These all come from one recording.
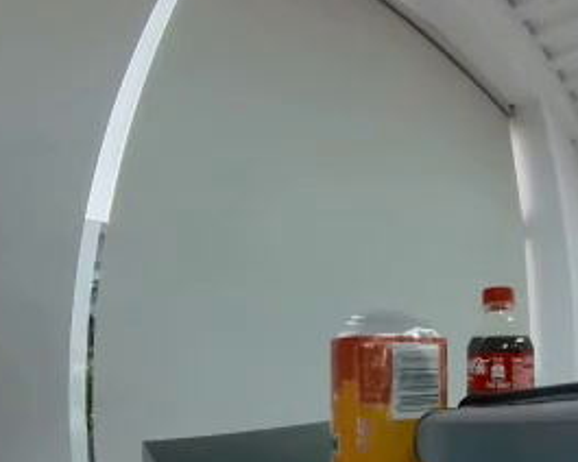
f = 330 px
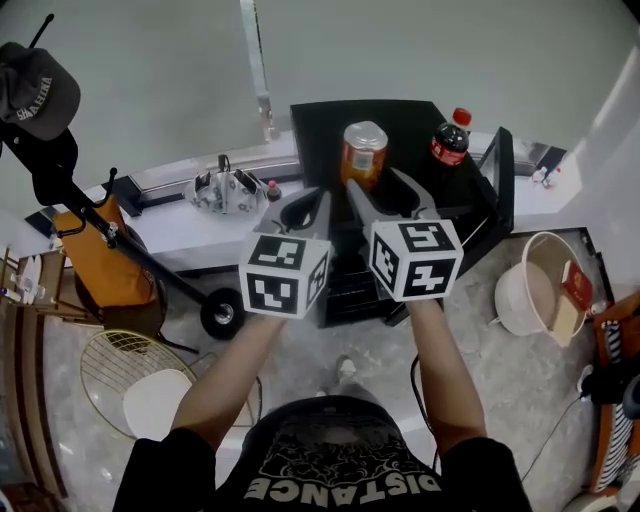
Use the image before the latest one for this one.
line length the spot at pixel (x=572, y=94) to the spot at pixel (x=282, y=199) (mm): 2527
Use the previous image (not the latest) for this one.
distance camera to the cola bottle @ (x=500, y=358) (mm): 217
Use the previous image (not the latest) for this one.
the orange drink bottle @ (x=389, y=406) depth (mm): 131
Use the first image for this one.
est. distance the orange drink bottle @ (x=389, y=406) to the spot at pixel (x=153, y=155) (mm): 648
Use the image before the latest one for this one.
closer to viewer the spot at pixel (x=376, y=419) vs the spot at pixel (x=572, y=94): spot at pixel (x=376, y=419)
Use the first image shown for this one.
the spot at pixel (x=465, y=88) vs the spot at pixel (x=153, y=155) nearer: spot at pixel (x=153, y=155)
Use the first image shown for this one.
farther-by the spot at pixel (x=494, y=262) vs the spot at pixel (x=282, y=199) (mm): 453
